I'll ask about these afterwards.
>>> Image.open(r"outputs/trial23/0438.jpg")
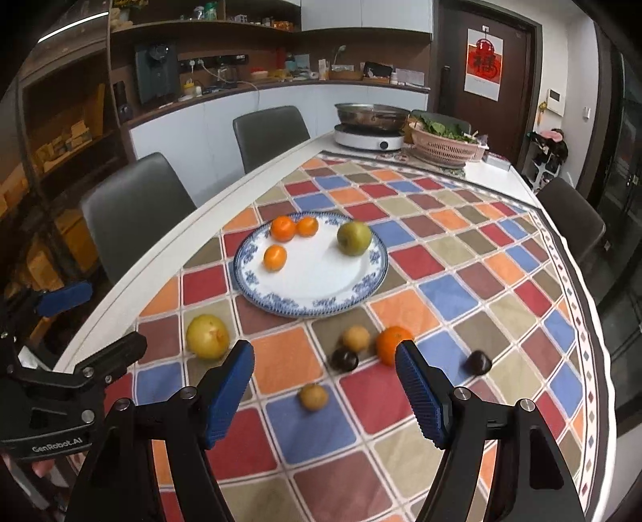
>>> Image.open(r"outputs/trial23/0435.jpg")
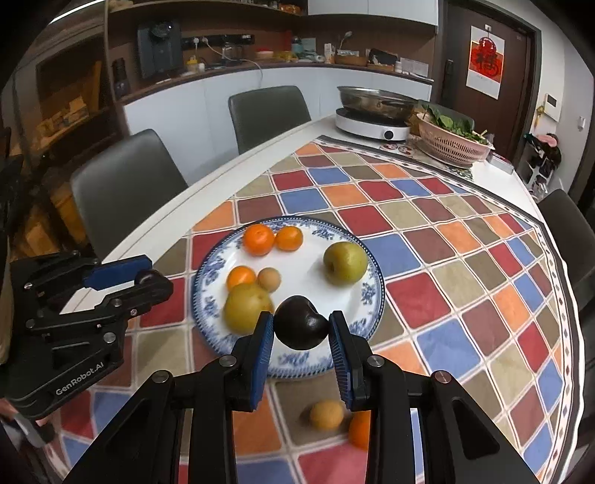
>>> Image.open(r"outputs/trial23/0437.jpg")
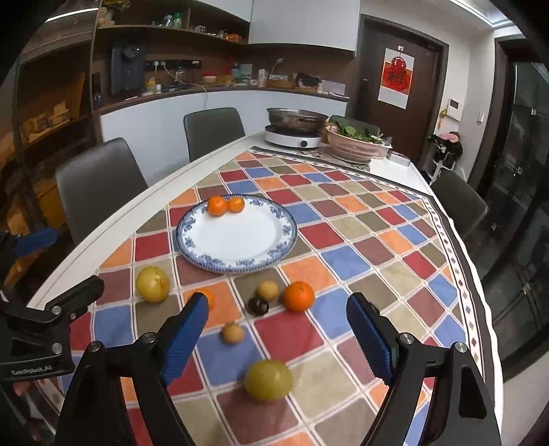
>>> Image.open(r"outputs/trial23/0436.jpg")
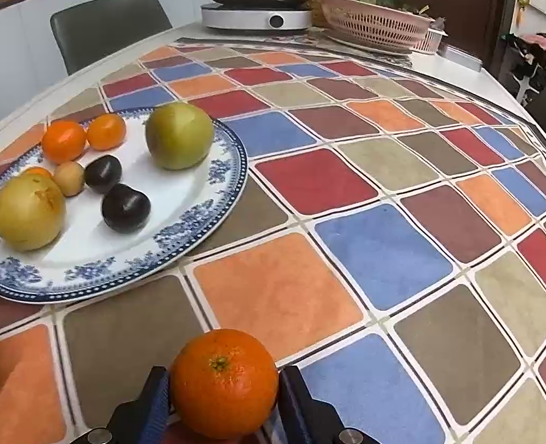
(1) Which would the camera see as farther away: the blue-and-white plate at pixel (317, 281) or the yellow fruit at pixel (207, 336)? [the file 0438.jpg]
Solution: That's the blue-and-white plate.
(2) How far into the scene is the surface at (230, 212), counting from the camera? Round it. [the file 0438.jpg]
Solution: 46 cm.
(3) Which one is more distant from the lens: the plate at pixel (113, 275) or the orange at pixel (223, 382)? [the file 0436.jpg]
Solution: The plate, by depth.
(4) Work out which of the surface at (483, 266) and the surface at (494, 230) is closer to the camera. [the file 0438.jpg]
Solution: Should be the surface at (483, 266).
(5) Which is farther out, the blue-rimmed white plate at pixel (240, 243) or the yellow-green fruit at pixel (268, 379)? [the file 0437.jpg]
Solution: My answer is the blue-rimmed white plate.
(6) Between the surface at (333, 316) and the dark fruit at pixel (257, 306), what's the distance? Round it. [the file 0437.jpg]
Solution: I'd say 10 cm.
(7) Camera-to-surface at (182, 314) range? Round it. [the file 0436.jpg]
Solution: Roughly 15 cm from the viewpoint.
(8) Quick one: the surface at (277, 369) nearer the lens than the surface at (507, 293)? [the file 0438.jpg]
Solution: yes
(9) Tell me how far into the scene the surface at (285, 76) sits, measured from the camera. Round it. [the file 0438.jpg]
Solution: The surface at (285, 76) sits about 149 cm away.
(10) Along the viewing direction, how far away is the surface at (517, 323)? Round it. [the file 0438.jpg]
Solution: About 26 cm from the camera.
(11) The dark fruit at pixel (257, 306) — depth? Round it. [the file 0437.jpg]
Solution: Its depth is about 24 cm.
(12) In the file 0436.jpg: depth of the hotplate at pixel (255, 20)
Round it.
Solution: That's 57 cm.
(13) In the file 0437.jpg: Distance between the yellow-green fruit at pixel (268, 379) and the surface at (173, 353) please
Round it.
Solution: Roughly 13 cm in a straight line.
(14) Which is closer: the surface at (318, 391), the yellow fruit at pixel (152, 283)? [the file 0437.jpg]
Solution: The surface at (318, 391) sits closer.
